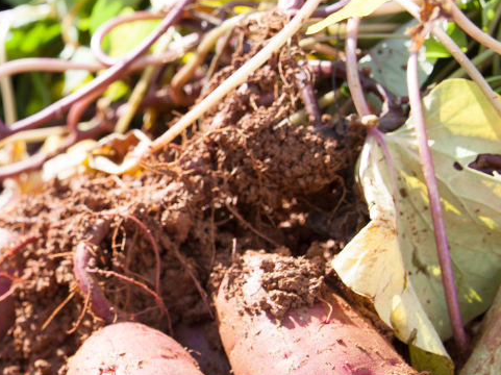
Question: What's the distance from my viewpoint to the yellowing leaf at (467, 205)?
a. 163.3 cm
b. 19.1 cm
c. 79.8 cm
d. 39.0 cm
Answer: d

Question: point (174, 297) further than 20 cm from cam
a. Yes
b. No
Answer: a

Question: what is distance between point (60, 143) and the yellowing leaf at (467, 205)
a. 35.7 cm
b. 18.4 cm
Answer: b

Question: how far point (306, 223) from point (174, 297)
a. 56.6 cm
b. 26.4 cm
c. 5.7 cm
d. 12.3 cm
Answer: c

